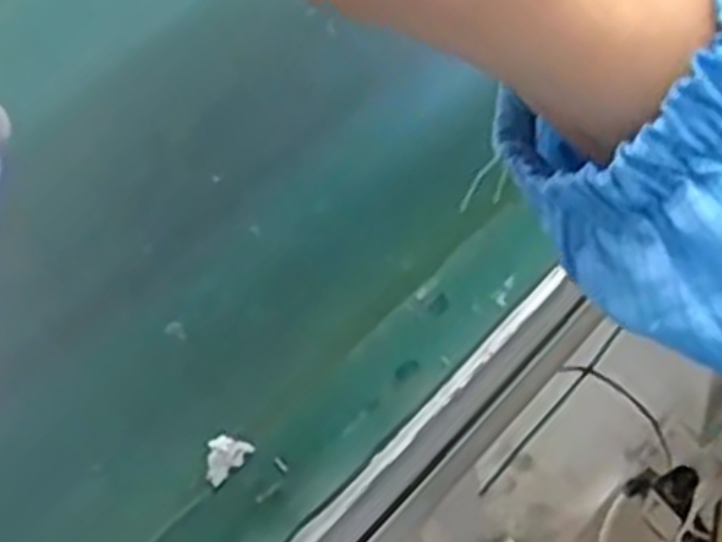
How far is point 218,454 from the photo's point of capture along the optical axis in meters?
0.450

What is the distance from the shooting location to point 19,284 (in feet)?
1.953

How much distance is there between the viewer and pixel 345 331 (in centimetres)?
50.8

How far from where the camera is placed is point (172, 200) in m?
0.591

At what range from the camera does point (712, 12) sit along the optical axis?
0.201 m

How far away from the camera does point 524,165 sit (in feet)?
0.774

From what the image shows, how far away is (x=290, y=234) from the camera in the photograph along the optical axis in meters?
0.544

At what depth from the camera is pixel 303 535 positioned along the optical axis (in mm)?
442

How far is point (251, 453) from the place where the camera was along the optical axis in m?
0.457
